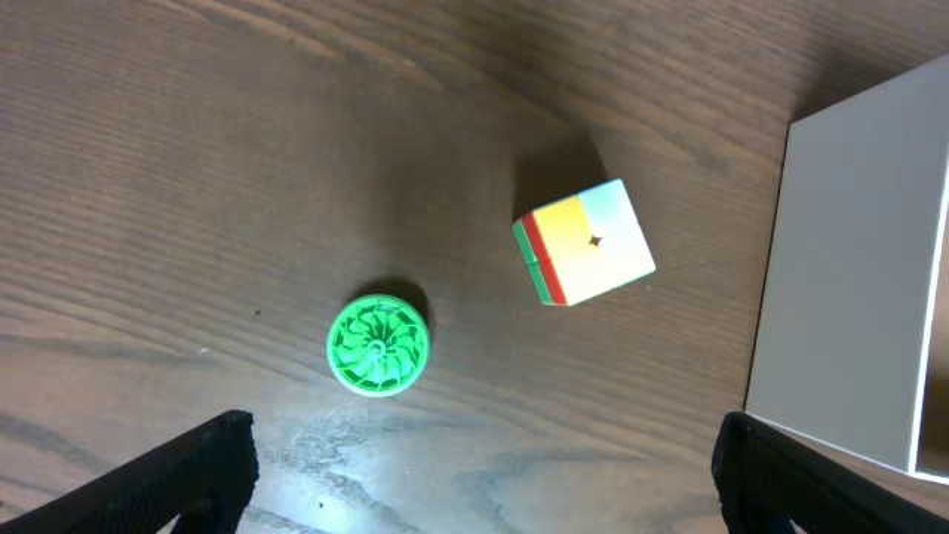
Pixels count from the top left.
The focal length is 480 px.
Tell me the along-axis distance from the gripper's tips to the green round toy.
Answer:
130 millimeters
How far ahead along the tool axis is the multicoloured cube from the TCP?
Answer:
143 millimeters
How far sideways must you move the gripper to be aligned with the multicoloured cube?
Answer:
Right 51 millimeters
